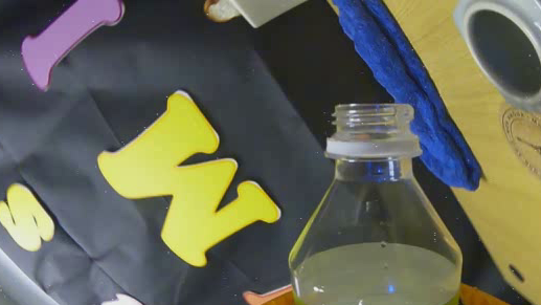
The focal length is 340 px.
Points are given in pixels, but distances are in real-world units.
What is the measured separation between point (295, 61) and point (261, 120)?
5.41 inches

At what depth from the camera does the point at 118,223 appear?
0.727m

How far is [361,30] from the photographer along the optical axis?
364 mm

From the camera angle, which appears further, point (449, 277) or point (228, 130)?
point (228, 130)

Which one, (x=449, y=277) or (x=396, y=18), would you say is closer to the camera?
(x=449, y=277)

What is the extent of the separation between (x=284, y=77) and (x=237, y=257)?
43.0 centimetres

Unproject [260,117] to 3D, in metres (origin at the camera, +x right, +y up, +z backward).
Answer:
(-0.021, 0.072, -0.623)

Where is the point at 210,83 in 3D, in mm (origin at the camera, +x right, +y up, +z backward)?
(-120, 147, -628)

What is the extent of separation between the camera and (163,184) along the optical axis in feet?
2.236

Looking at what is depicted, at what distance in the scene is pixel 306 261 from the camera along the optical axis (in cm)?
10.3

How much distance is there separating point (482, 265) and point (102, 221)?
0.919m

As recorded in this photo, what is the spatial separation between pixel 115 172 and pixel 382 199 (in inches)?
28.20

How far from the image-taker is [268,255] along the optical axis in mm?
678

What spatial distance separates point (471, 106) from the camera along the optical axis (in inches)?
11.52

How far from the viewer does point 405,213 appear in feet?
0.312

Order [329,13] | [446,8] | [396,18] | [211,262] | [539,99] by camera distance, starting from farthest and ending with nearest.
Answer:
[211,262] > [329,13] > [396,18] > [446,8] > [539,99]

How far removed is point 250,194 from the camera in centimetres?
65.2

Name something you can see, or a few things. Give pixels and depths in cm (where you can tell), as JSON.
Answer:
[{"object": "round coaster", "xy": [539, 148], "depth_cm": 20.8}, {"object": "uncapped water bottle", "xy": [377, 289]}]
